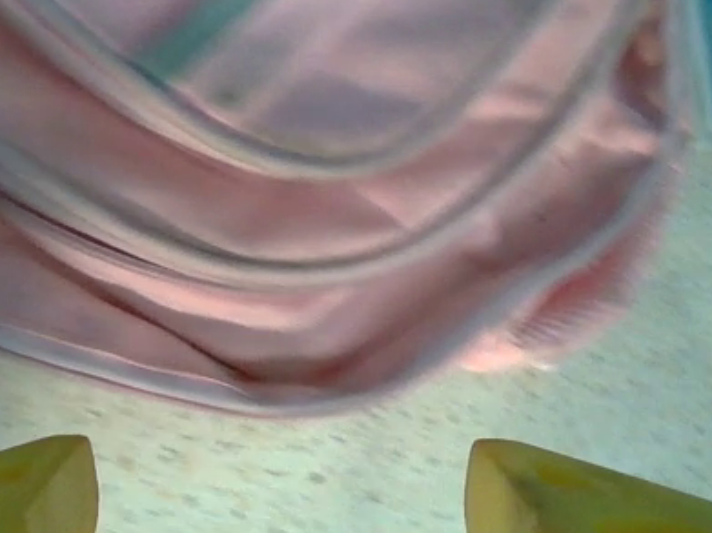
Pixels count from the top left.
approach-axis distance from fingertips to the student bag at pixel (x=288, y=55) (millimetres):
92
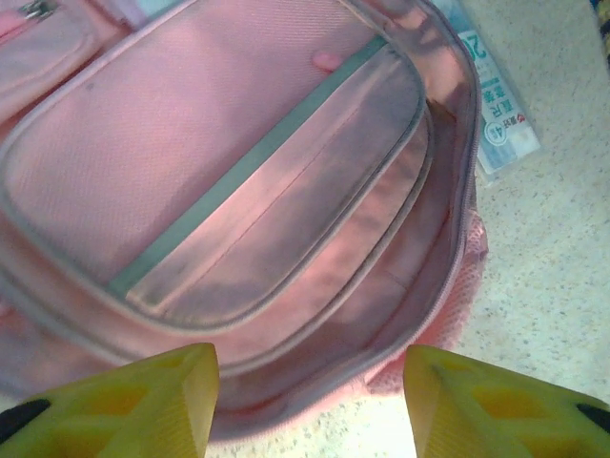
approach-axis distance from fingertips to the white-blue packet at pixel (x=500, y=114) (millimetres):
289
